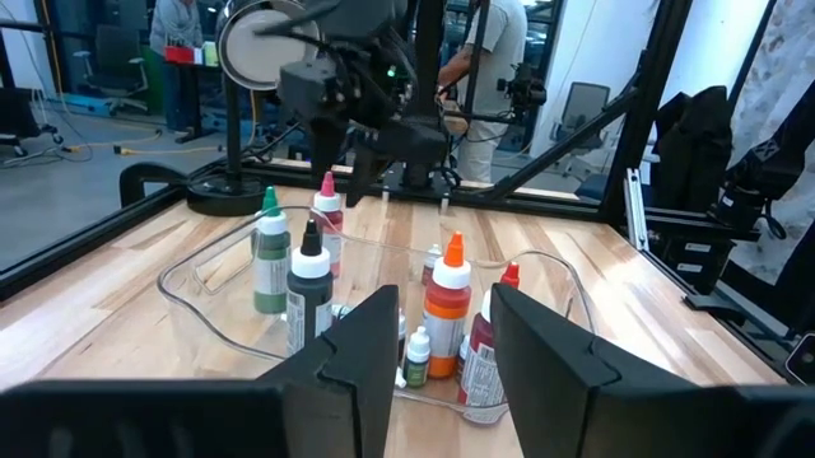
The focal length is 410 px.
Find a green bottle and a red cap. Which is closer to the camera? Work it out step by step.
Green bottle: pixel (273, 237), depth ~ 36.4 cm
Red cap: pixel (326, 191), depth ~ 43.8 cm
Compare the depths: 36.4 < 43.8
Closer: green bottle
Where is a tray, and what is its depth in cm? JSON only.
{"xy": [231, 337], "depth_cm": 35.9}
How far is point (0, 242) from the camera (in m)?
1.996
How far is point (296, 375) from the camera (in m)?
0.061
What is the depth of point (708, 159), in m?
1.992
